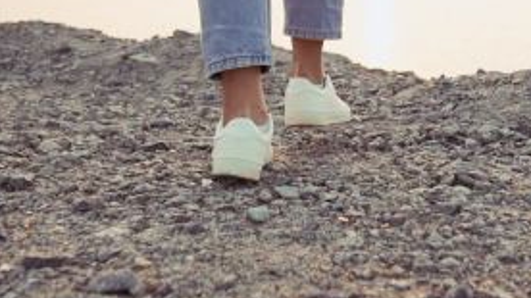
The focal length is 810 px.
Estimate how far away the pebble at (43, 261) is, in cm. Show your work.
Edges: (19, 262), (74, 260)
Actual size ≈ 10.7 cm
Apparent size = sqrt((74 - 19)^2 + (262 - 260)^2) = 55 px
Depth = focal length * actual size / apparent size = 810 * 10.7 / 55 = 157.6 cm
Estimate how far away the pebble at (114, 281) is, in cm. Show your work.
Edges: (89, 284), (141, 284)
Actual size ≈ 9.3 cm
Apparent size = 141 - 89 = 52 px
Depth = focal length * actual size / apparent size = 810 * 9.3 / 52 = 144.9 cm
